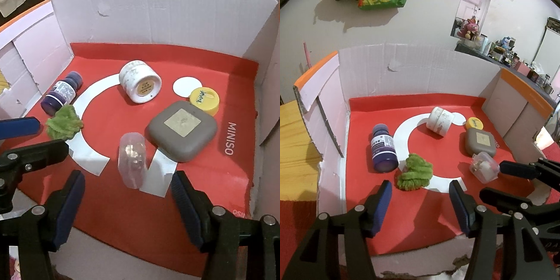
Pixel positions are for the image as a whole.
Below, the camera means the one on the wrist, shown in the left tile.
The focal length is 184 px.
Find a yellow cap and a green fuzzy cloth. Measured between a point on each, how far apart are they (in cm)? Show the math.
Yellow cap: at (204, 98), depth ≈ 15.8 cm
Green fuzzy cloth: at (64, 126), depth ≈ 15.9 cm
Offset across the image ≈ 13.1 cm
Depth offset = 15.9 - 15.8 = 0.1 cm
Distance = √(offset across the image² + depth offset²) = √(13.1² + 0.1²) = 13.1 cm
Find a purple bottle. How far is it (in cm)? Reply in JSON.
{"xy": [61, 92], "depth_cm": 18.8}
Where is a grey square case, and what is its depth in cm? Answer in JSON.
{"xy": [182, 131], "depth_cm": 13.6}
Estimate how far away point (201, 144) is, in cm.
13.0
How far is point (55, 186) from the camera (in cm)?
14.5
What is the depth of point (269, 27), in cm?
11.6
